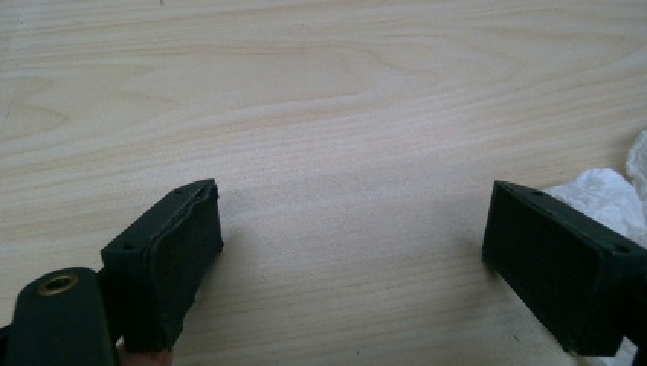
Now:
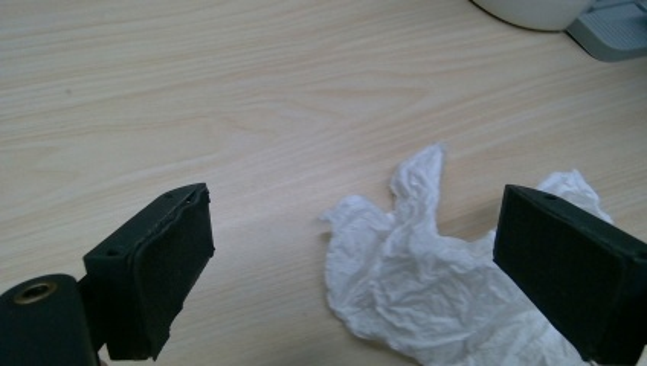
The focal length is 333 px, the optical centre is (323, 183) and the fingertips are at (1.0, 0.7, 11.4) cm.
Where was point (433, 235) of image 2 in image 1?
out of view
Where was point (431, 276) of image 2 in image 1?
out of view
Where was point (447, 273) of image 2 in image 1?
out of view
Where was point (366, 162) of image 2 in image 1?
[573, 127]
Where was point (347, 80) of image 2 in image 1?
[526, 18]
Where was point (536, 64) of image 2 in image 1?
out of view
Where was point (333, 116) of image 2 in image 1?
[514, 63]
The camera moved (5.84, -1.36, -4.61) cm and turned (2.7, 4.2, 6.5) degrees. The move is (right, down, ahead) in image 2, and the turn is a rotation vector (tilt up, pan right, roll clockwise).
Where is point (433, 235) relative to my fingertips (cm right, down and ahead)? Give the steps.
Same point in image 1: out of view, so can't triangulate
Estimated depth ≈ 14.7 cm
Right of the camera = (x - centre x) · depth / focal length = (433 - 323) · 14.7 / 333 = 4.9 cm
Down from the camera = (y - centre y) · depth / focal length = (235 - 183) · 14.7 / 333 = 2.3 cm
Offset = (right, down, depth) - fingertips = (4.9, 2.3, 14.7) - (1.0, 0.7, 11.4) = (3.9, 1.6, 3.3) cm
Between the fingers? no
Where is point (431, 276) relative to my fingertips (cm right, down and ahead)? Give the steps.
Same point in image 1: out of view, so can't triangulate
Estimated depth ≈ 13.7 cm
Right of the camera = (x - centre x) · depth / focal length = (431 - 323) · 13.7 / 333 = 4.4 cm
Down from the camera = (y - centre y) · depth / focal length = (276 - 183) · 13.7 / 333 = 3.8 cm
Offset = (right, down, depth) - fingertips = (4.4, 3.8, 13.7) - (1.0, 0.7, 11.4) = (3.4, 3.1, 2.3) cm
Between the fingers? no
